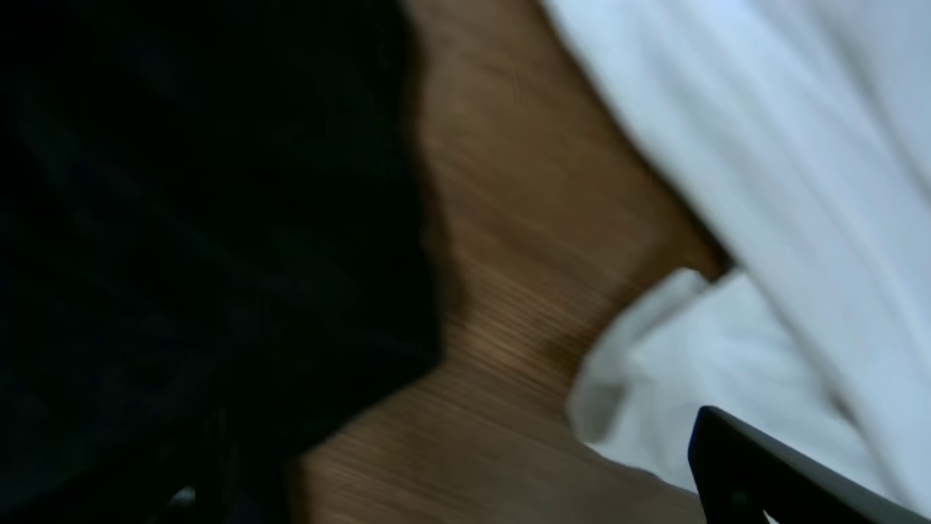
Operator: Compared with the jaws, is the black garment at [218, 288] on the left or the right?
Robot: left
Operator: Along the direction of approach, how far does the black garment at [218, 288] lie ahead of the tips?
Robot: about 7.8 cm
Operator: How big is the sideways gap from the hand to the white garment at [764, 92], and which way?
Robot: right by 10.7 cm
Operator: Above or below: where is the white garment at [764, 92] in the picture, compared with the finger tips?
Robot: above
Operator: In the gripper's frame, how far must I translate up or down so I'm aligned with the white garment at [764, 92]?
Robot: up by 5.3 cm
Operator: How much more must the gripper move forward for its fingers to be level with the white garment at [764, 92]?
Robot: about 10.7 cm
